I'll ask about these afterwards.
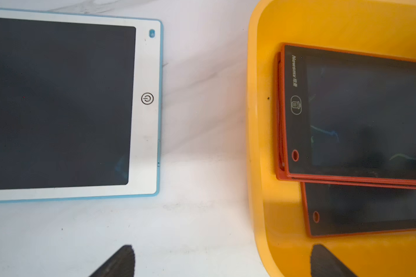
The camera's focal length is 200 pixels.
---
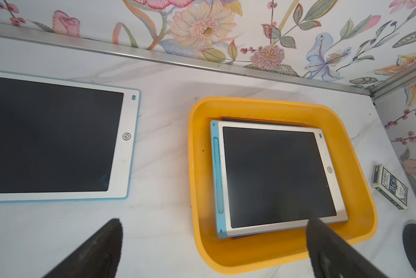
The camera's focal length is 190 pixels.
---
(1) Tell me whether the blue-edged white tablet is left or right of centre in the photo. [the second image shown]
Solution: right
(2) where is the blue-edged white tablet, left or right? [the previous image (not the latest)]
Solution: left
